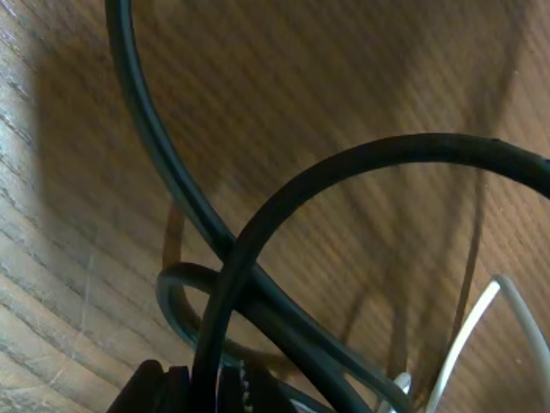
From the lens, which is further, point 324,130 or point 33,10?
point 324,130

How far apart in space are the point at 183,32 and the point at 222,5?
0.033 feet

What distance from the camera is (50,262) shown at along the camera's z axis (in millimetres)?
115

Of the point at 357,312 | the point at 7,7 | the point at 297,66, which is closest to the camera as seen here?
the point at 7,7

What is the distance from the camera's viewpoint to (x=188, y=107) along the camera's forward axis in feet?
0.37

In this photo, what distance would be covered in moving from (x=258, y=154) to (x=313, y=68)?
2.4 centimetres

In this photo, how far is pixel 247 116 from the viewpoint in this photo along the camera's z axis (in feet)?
0.39

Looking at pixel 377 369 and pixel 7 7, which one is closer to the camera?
pixel 7 7

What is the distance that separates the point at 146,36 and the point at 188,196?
0.04 m

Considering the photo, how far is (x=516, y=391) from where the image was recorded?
7.89 inches

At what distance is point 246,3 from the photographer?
0.11 metres

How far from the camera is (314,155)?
130mm

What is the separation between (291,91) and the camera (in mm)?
121

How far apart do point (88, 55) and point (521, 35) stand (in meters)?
0.11

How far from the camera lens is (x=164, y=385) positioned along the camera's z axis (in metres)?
0.08

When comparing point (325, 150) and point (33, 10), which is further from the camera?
point (325, 150)

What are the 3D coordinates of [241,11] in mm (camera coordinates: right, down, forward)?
(-7, -42, 110)

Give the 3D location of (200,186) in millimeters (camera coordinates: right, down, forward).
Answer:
(-18, -5, 122)

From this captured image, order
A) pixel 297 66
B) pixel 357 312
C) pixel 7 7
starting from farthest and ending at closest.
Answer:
pixel 357 312
pixel 297 66
pixel 7 7

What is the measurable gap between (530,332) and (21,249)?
16.8 centimetres

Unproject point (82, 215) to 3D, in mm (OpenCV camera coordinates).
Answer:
(-45, 2, 114)

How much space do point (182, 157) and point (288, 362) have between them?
7.3cm

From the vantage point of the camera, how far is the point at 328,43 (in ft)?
0.39
